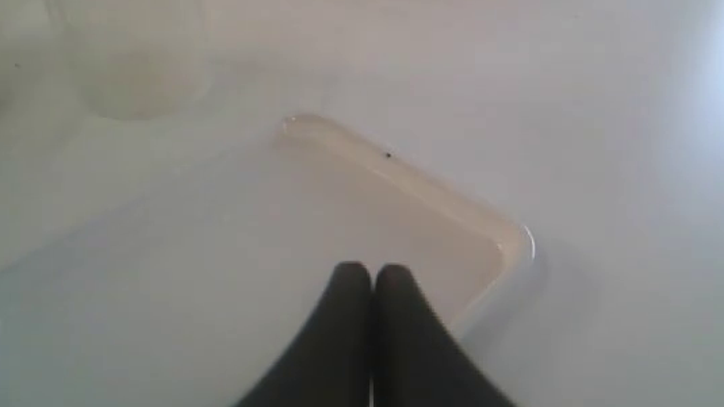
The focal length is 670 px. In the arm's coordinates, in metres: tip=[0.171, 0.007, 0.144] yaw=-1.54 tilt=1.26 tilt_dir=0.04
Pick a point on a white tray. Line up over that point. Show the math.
White tray: at (94, 354)
Spot straight below the gripper: below the picture
Error right in the picture ~ -0.117 m
Error up in the picture ~ 0.099 m
Picture right, in the arm's axes = (cos(yaw), sin(yaw)) = (cos(-1.54), sin(-1.54)) = (0.031, -1.000)
Picture up, in the arm's axes = (-sin(yaw), cos(yaw)) = (1.000, 0.031)
Move = error right * picture right + error up * picture up = -0.117 * (0.031, -1.000) + 0.099 * (1.000, 0.031) = (0.095, 0.120) m
Goal = tip + move = (0.171, 0.007) + (0.095, 0.120) = (0.266, 0.127) m
Length of the move = sqrt(0.095**2 + 0.120**2) = 0.153 m
Already lined up (within 0.02 m)? 0.153 >= 0.02, so no
